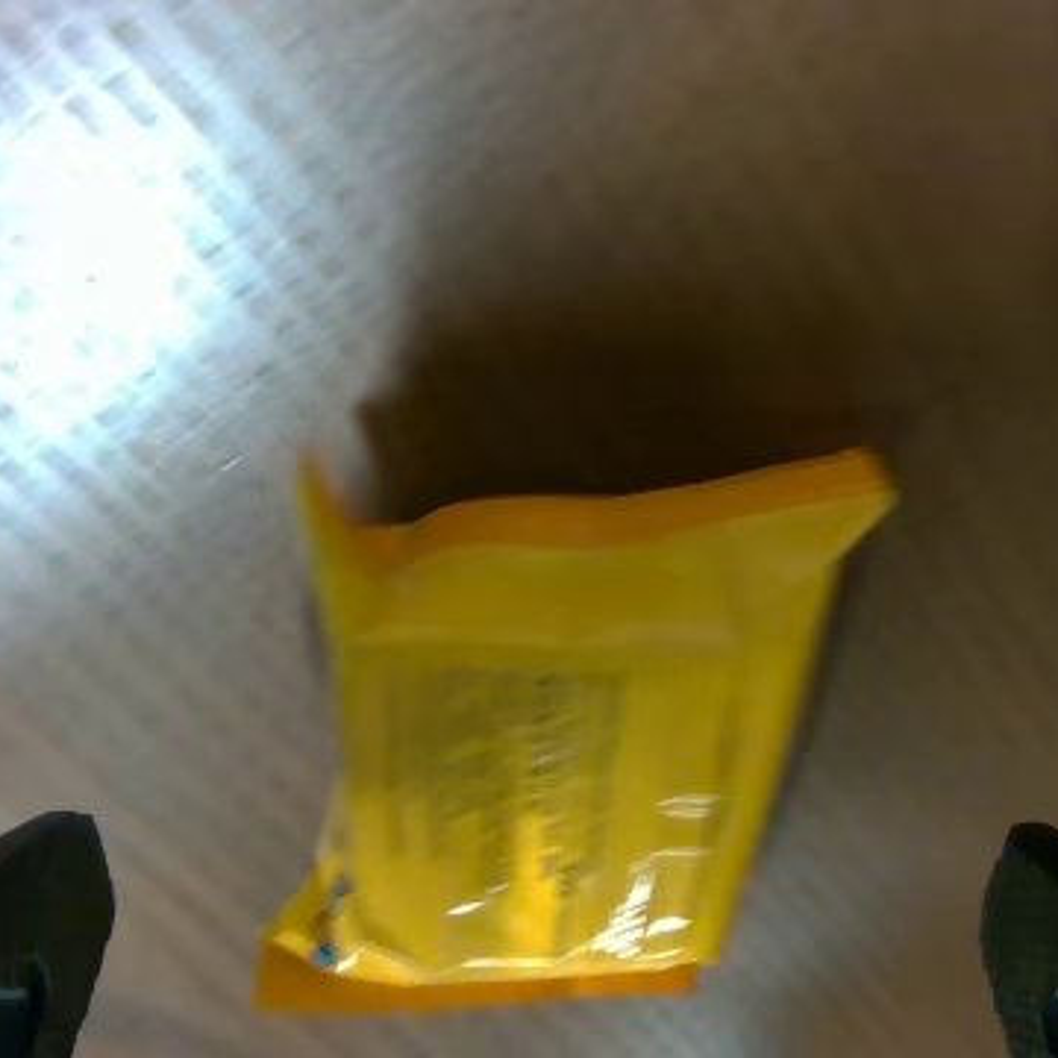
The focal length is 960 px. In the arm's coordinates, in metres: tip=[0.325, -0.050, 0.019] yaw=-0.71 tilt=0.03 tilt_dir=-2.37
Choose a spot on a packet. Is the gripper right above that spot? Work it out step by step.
Packet: at (574, 636)
Going straight down, the gripper lands at: (529, 837)
Gap right in the image ~ 0.005 m
Gap up in the image ~ 0.024 m
Image right, in the arm's axes = (cos(yaw), sin(yaw)) = (cos(-0.71), sin(-0.71)) = (0.758, -0.652)
Image up, in the arm's axes = (-sin(yaw), cos(yaw)) = (0.652, 0.758)
Move = gap right * image right + gap up * image up = 0.005 * (0.758, -0.652) + 0.024 * (0.652, 0.758) = (0.019, 0.015) m
Target = tip + move = (0.325, -0.050) + (0.019, 0.015) = (0.344, -0.035) m
Length of the move = sqrt(0.019**2 + 0.015**2) = 0.024 m
Lined up (within 0.02 m)? 0.024 >= 0.02, so no
